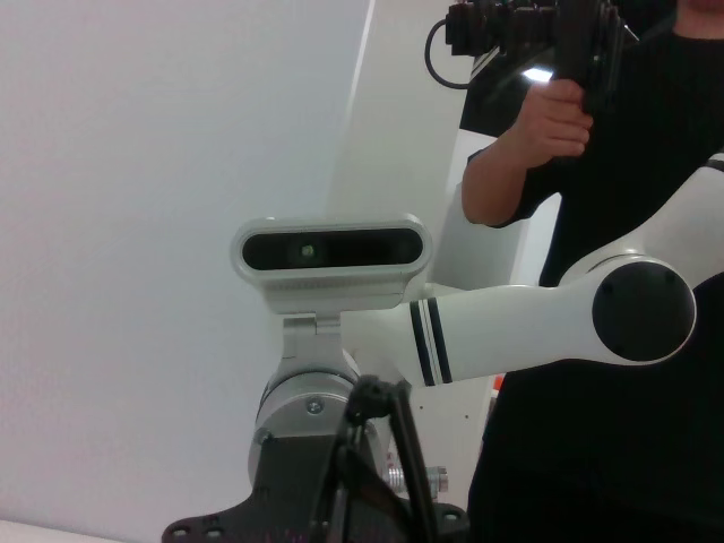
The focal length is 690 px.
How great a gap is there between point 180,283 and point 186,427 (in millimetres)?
149

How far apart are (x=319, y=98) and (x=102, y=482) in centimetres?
45.7

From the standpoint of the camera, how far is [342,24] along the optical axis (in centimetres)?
73.8

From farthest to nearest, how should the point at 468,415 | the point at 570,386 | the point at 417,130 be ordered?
the point at 468,415 → the point at 417,130 → the point at 570,386

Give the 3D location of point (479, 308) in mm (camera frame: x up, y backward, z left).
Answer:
(-26, -528, -95)

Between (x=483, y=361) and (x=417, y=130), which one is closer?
(x=483, y=361)

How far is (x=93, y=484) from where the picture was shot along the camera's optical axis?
2.316 ft

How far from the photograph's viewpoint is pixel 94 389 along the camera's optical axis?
2.329 feet

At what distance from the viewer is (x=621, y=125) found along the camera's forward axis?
0.827 metres

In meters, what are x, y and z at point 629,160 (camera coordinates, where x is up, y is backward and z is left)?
(0.135, -0.822, -0.325)

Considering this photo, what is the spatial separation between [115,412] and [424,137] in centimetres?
94.9

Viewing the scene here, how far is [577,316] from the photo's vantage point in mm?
501

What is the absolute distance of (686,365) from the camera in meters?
0.753

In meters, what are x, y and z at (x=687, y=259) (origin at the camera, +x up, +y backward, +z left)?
(0.012, -0.558, -0.266)

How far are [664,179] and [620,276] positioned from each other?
14.51 inches

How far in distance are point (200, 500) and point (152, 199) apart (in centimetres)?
31.7

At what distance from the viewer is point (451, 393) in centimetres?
174.3

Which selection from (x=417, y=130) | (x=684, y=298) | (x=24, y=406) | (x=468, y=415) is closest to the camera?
(x=684, y=298)

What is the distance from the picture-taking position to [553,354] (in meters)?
0.513

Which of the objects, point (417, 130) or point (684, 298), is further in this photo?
point (417, 130)

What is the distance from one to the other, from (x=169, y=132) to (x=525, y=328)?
0.430 meters

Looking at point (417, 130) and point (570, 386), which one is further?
point (417, 130)

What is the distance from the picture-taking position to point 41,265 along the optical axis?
71.3 cm
